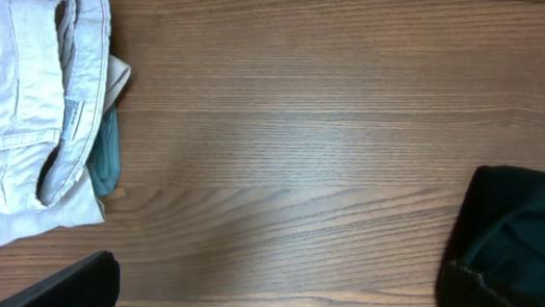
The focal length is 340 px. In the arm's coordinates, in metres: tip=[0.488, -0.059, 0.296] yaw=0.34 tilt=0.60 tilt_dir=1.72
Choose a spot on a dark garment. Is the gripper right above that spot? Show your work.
Dark garment: at (531, 239)
Going straight down, the gripper lands at: (247, 214)
Error right in the image ≈ 0.317 m
Error up in the image ≈ -0.023 m
Image right, in the arm's axes = (cos(yaw), sin(yaw)) = (cos(0.34), sin(0.34)) = (0.943, 0.333)
Image up, in the arm's axes = (-sin(yaw), cos(yaw)) = (-0.333, 0.943)
Move = error right · image right + error up · image up = 0.317 · (0.943, 0.333) + (-0.023) · (-0.333, 0.943) = (0.307, 0.084) m
New position = tip + move = (0.488, -0.059) + (0.307, 0.084) = (0.795, 0.025) m
Distance to move = √(0.307² + 0.084²) = 0.318 m
Lined up (within 0.02 m)? 0.318 ≥ 0.02, so no
